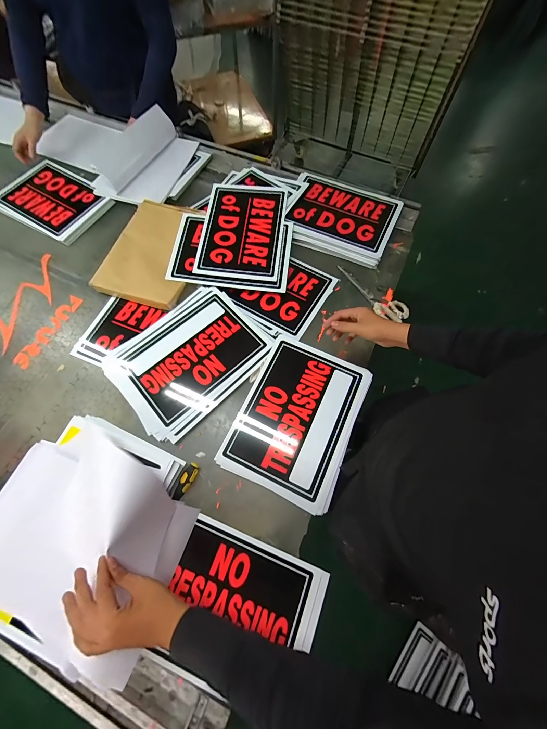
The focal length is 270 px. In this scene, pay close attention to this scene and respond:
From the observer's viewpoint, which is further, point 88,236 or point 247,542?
point 88,236

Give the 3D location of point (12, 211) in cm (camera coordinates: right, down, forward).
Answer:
(-90.9, -53.3, 94.8)

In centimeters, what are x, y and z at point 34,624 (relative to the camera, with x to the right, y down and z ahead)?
(-41.5, 45.2, 47.4)

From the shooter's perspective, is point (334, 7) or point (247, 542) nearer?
point (247, 542)

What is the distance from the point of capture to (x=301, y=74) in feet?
6.04

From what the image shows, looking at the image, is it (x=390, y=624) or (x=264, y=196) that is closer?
(x=390, y=624)

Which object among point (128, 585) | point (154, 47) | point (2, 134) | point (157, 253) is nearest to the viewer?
point (128, 585)

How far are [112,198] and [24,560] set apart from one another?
1062 millimetres

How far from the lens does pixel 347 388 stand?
68.7cm

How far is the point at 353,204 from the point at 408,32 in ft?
4.46

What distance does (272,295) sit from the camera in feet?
2.64

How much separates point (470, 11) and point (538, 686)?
6.974ft

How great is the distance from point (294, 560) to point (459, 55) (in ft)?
7.31

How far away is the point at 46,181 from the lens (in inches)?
39.64

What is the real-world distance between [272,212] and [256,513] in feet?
2.85

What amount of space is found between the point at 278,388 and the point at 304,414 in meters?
0.09

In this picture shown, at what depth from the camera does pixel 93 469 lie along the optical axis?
0.56m

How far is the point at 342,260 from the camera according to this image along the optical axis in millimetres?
856

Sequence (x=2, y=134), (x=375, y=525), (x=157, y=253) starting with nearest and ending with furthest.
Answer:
(x=375, y=525) < (x=157, y=253) < (x=2, y=134)

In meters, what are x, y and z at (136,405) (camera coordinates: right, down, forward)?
(-0.344, 0.103, 0.683)

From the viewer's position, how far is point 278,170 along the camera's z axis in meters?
0.98

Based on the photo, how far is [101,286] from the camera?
2.585ft

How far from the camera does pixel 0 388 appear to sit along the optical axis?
732 millimetres
